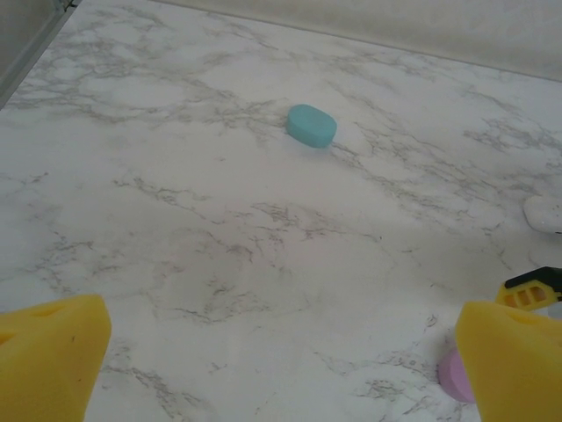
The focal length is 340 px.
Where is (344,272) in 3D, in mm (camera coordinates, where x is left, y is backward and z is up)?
(-63, -329, -59)

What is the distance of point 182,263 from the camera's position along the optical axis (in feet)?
1.013

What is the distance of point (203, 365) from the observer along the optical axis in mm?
269

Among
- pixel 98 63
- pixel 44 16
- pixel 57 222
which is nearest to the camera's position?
pixel 57 222

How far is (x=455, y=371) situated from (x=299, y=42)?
462 millimetres

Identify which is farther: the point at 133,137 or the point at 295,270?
the point at 133,137

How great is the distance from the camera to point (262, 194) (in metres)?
0.360

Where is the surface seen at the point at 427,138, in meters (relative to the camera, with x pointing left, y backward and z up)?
(-0.193, -0.444, 0.094)

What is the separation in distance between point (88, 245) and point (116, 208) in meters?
0.043

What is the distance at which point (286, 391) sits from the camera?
26.8 centimetres

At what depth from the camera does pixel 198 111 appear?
16.03 inches

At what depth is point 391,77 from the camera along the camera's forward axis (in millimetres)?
500

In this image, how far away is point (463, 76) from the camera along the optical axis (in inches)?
20.88

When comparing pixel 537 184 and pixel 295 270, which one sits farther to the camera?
pixel 537 184

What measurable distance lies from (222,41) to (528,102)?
0.471 metres

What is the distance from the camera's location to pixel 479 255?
0.362 meters

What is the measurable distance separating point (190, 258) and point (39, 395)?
24.7cm

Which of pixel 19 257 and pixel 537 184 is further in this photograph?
pixel 537 184

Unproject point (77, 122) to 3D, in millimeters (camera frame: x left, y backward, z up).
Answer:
(221, -372, 96)

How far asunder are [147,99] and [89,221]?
0.168 metres

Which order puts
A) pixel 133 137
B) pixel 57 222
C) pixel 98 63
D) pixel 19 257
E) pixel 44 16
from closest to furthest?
pixel 19 257, pixel 57 222, pixel 133 137, pixel 98 63, pixel 44 16

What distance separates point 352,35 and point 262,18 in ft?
0.494

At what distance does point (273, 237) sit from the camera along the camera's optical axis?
1.103 ft
